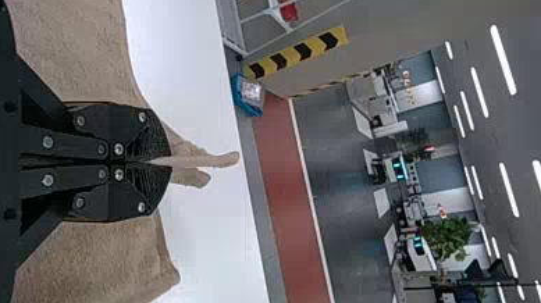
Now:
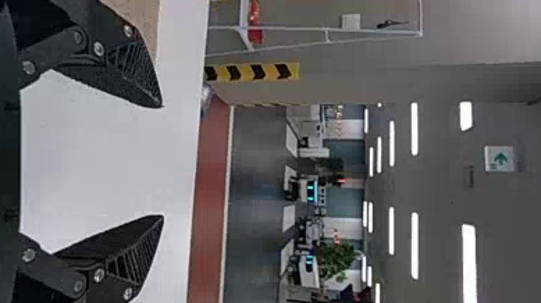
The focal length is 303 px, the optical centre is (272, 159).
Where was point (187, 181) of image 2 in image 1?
[225, 133]
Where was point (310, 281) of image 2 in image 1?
[425, 264]
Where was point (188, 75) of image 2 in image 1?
[194, 9]
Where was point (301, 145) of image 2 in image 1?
[373, 125]
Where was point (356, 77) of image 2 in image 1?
[413, 16]
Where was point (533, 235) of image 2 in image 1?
out of view
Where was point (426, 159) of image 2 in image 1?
[527, 93]
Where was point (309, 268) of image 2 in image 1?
[420, 251]
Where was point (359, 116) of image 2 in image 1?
[430, 77]
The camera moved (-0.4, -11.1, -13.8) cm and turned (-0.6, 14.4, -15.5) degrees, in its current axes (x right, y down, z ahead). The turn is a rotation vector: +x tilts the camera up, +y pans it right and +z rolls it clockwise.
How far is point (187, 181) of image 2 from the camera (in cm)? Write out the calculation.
Match in image 1: (225, 133)
Lens distortion: small
Corrected for the turn = (225, 133) rotated by (0.6, -14.4, 15.5) degrees = (153, 105)
Shift in y = 105 - 181 = -76 px
Pixels from centre = 105 - 159 = -54 px
Depth = (focal length * move down - pixels from centre * move ahead) / shift = (303 * (-11.1) - (-54) * (-13.8)) / (-76) = (-3363.3 - 745.2) / (-76) = -4108.5 / (-76) = 54.1 cm
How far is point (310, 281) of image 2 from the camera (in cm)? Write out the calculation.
Match in image 1: (425, 264)
Lens distortion: small
Corrected for the turn = (425, 264) rotated by (0.6, -14.4, 15.5) degrees = (310, 277)
Shift in y = 277 - 281 = -4 px, too small to triangulate
Depth by eye ~ 667.5 cm
